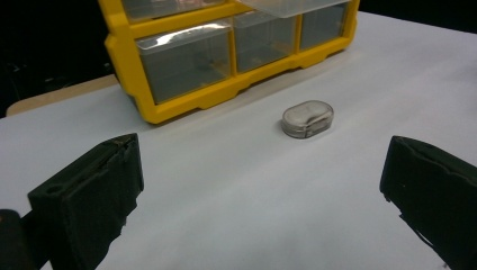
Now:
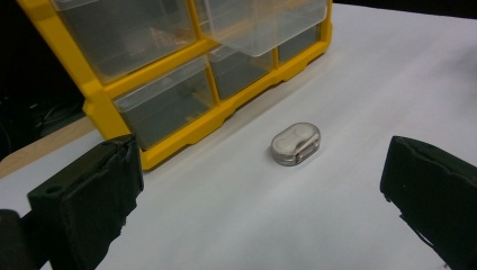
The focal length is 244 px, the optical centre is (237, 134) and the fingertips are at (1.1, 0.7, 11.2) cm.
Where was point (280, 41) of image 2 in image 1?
[307, 8]
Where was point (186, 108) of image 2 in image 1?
[201, 76]
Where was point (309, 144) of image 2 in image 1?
[322, 119]
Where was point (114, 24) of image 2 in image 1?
out of view
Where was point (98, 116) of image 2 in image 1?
[118, 52]
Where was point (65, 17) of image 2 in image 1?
out of view
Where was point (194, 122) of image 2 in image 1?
[208, 87]
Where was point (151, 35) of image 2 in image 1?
out of view
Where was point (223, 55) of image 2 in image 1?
[247, 23]
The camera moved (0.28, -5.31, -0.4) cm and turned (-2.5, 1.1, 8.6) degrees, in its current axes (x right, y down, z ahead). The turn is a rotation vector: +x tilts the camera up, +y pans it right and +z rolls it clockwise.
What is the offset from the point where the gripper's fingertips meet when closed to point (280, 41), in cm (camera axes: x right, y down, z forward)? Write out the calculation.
In image 1: (307, 8)
Lens distortion: small
With the camera's turn undone = (307, 8) rotated by (2.5, -1.1, -8.6) degrees = (283, -14)
Parallax in y = -14 - 41 = -55 px
Pixels from centre = -14 - 134 = -148 px
Depth = (focal length * move down - pixels from centre * move ahead) / parallax = (244 * (-5.31) - (-148) * (-0.4)) / (-55) = (-1295.64 - 59.2) / (-55) = -1354.84 / (-55) = 24.6 cm
Right of the camera = (x - centre x) * depth / focal length = (280 - 237) * 24.6 / 244 = 4.3 cm
Down from the camera = (y - centre y) * depth / focal length = (41 - 134) * 24.6 / 244 = -9.4 cm
Offset = (right, down, depth) - fingertips = (4.3, -9.4, 24.6) - (1.1, 0.7, 11.2) = (3.2, -10.1, 13.4) cm
If I closed now, would that point be between the fingertips? no
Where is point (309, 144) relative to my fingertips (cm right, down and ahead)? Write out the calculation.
In image 1: (322, 119)
Lens distortion: small
With the camera's turn undone = (322, 119) rotated by (2.5, -1.1, -8.6) degrees = (313, 96)
Parallax in y = 96 - 144 = -48 px
Pixels from centre = 96 - 134 = -38 px
Depth = (focal length * move down - pixels from centre * move ahead) / parallax = (244 * (-5.31) - (-38) * (-0.4)) / (-48) = (-1295.64 - 15.2) / (-48) = -1310.84 / (-48) = 27.3 cm
Right of the camera = (x - centre x) * depth / focal length = (309 - 237) * 27.3 / 244 = 8.1 cm
Down from the camera = (y - centre y) * depth / focal length = (144 - 134) * 27.3 / 244 = 1.1 cm
Offset = (right, down, depth) - fingertips = (8.1, 1.1, 27.3) - (1.1, 0.7, 11.2) = (7.0, 0.4, 16.1) cm
If I closed now, would that point be between the fingertips? no
